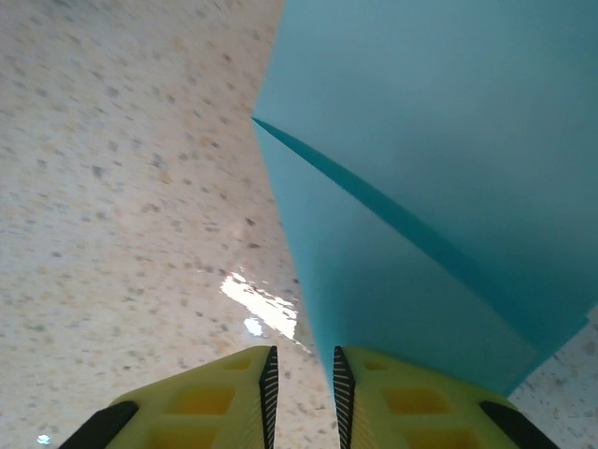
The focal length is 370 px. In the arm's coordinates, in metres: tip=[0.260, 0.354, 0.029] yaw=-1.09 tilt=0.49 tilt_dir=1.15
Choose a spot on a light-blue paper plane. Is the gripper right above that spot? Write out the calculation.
Light-blue paper plane: at (426, 128)
Where the gripper would land: (322, 340)
Offset right in the image ≈ 0.029 m
Offset up in the image ≈ 0.059 m
Image right, in the arm's axes = (cos(yaw), sin(yaw)) = (cos(-1.09), sin(-1.09)) = (0.462, -0.887)
Image up, in the arm's axes = (-sin(yaw), cos(yaw)) = (0.887, 0.462)
Move = offset right × image right + offset up × image up = 0.029 × (0.462, -0.887) + 0.059 × (0.887, 0.462) = (0.066, 0.002) m
Target = tip + move = (0.260, 0.354) + (0.066, 0.002) = (0.326, 0.356) m
Length of the move = √(0.066² + 0.002²) = 0.066 m
Lined up (within 0.02 m)? 0.066 ≥ 0.02, so no
